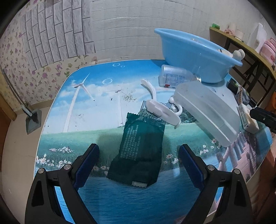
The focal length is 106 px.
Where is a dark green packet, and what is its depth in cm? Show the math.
Position in the image: (139, 151)
Opposite edges: (119, 145), (161, 158)
Span in pixels = √((161 − 119)² + (158 − 145)²) = 44 px
Actual span ≈ 4.8 cm
Distance = focal length × actual span / span in pixels = 106 × 4.8 / 44 = 11.6 cm
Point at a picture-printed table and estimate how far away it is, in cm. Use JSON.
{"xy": [86, 107], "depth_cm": 15.9}
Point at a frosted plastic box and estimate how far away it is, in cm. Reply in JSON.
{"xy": [206, 110], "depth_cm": 11.2}
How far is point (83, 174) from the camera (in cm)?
6.9
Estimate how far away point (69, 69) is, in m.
0.658
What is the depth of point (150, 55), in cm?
70.3
